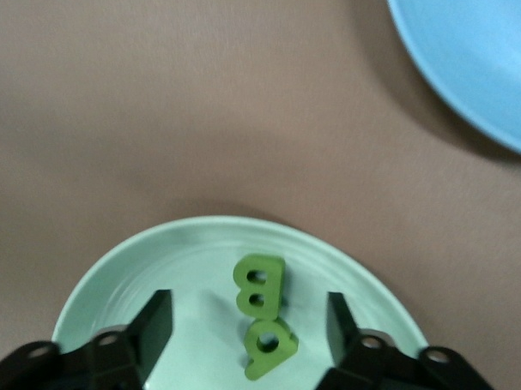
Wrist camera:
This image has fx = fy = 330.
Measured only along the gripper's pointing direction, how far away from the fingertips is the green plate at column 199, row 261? 0.006 meters
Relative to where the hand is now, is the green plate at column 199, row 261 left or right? left
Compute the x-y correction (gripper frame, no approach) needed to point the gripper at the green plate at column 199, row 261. left: 0.026 meters, up: 0.025 meters
